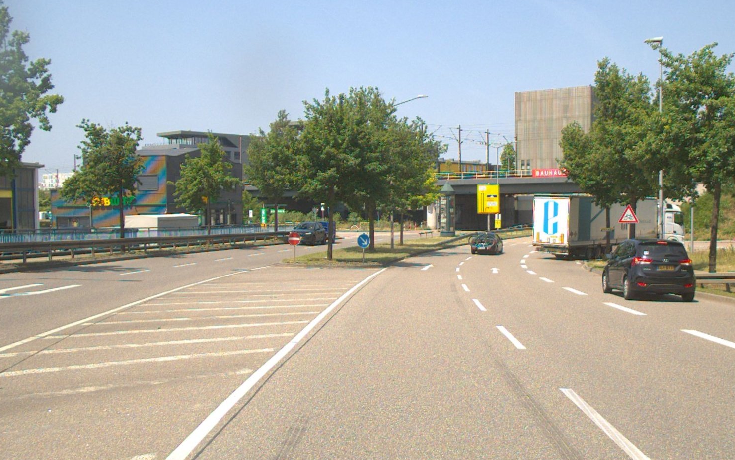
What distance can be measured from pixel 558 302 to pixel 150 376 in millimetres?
13072

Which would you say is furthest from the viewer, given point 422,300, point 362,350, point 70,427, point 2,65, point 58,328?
point 2,65

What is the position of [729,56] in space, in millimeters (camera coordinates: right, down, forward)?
(11116, -5078, 24193)

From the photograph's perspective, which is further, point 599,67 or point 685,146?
point 599,67

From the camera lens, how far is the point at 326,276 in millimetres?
28465

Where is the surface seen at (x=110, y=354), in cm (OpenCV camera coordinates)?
(-322, 148, 1020)

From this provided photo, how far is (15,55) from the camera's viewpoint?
2703 cm

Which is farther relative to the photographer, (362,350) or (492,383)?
(362,350)

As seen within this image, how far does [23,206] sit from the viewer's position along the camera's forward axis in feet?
189

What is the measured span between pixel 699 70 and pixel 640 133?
437cm

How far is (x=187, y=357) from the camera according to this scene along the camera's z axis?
991 centimetres

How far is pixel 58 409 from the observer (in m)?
7.08

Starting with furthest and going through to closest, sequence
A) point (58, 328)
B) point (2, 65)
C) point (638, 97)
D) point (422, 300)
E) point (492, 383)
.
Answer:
point (638, 97) > point (2, 65) > point (422, 300) > point (58, 328) > point (492, 383)

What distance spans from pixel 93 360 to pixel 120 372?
94cm

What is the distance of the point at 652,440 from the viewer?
610 cm

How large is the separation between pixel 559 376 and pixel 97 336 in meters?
6.70

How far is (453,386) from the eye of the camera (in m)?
8.27

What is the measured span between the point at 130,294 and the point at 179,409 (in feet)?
41.8

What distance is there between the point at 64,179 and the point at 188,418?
33684 mm

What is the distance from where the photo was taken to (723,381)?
870 centimetres

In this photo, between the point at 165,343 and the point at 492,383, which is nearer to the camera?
the point at 492,383

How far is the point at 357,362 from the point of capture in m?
9.80

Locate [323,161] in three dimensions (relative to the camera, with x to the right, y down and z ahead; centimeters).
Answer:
(-211, -307, 3814)
